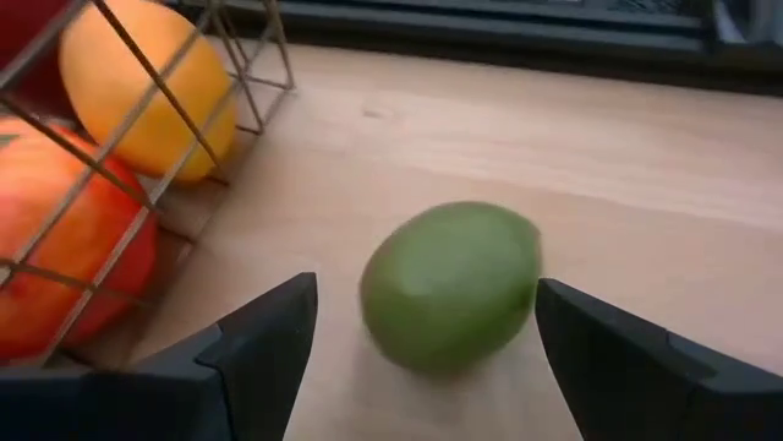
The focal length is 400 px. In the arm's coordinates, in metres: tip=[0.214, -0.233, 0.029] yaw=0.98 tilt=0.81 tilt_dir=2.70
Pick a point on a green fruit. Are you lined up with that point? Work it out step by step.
Green fruit: pixel (452, 286)
Going straight down, the gripper lands at: (432, 289)
Gap right in the image ≈ 0.006 m
Gap up in the image ≈ 0.000 m
Image right, in the arm's axes = (cos(yaw), sin(yaw)) = (cos(0.98), sin(0.98)) = (0.557, 0.830)
Image up, in the arm's axes = (-sin(yaw), cos(yaw)) = (-0.830, 0.557)
Move = gap right × image right + gap up × image up = 0.006 × (0.557, 0.830) + 0.000 × (-0.830, 0.557) = (0.003, 0.005) m
New position = tip + move = (0.214, -0.233) + (0.003, 0.005) = (0.217, -0.228) m
Length of the move = √(0.003² + 0.005²) = 0.006 m
Lined up (within 0.02 m)? 0.006 < 0.02, so yes
